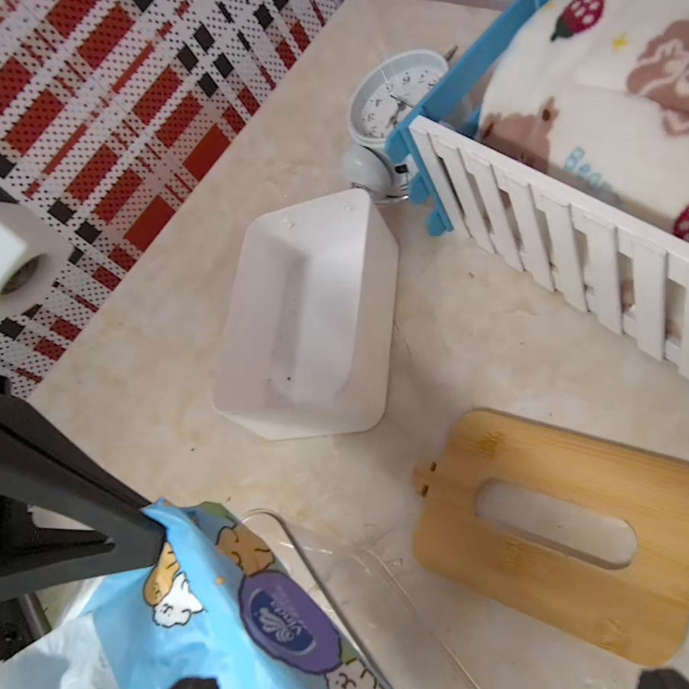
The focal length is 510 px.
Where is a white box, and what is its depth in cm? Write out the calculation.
Location: (311, 315)
Endpoints: (230, 306), (392, 321)
Span in pixels = √((392 - 230)² + (321 - 306)²) = 163 px
True span ≈ 14.2 cm
Depth = focal length × true span / span in pixels = 510 × 14.2 / 163 = 44.4 cm
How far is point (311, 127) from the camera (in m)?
0.583
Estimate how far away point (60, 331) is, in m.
0.662
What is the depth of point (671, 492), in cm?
30.7
